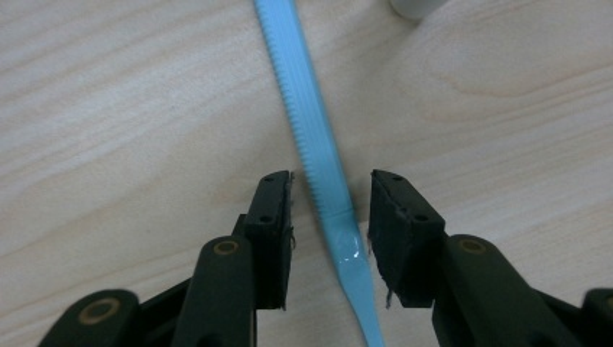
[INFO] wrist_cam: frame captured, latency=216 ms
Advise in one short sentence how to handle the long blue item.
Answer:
Grip it gently across its narrow width and avoid bending it, as it looks thin and plastic.
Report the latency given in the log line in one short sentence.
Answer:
The logged latency is 216 ms.
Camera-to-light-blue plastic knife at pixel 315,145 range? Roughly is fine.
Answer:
4 inches
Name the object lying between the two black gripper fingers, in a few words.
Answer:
plastic knife
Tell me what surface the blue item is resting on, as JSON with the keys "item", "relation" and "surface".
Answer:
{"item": "blue item", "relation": "on", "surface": "light wood-grain surface"}
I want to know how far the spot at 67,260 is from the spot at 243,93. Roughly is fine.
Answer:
4 inches
